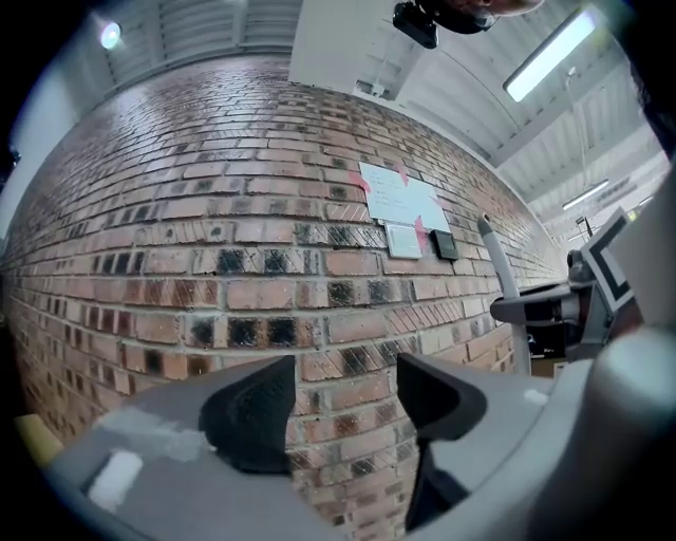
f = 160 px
1. Calculate the distance from point (x=368, y=377) to point (x=232, y=334). (Unit: m) Format: JSON
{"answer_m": 0.241}
2. Kindly provide the distance between point (x=362, y=221) and point (x=417, y=313). (Unit: m) Format: JSON
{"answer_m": 0.239}
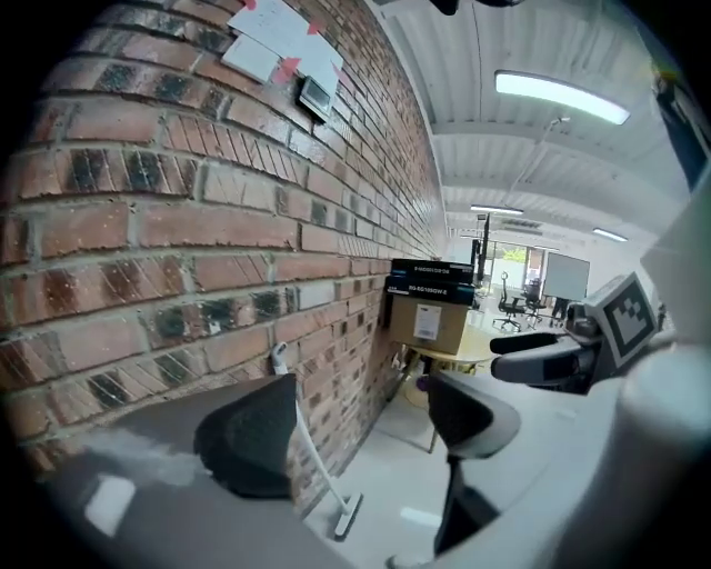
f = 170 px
3. Calculate the distance from point (x=303, y=429) to point (x=473, y=192). (Unit: m) Format: JSON
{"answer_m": 4.439}
4. Kindly provide the distance between point (x=491, y=199) and point (x=423, y=258). (Unit: m) Format: JSON
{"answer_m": 3.285}
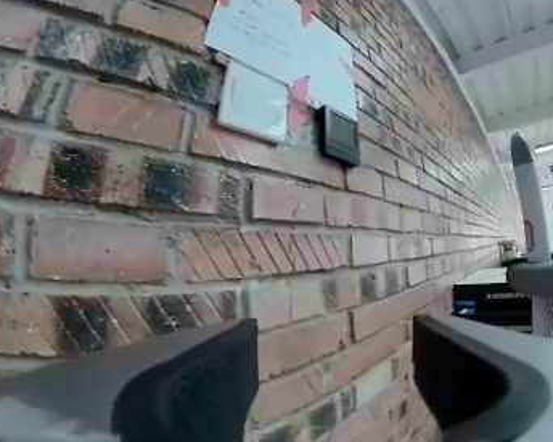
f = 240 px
5. Calculate the distance from point (x=303, y=240) to point (x=272, y=270). (Unit: m) Format: JSON
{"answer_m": 0.059}
6. Kindly provide the distance between point (x=372, y=188) and point (x=110, y=188). (Unit: m) Format: JSON
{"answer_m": 0.388}
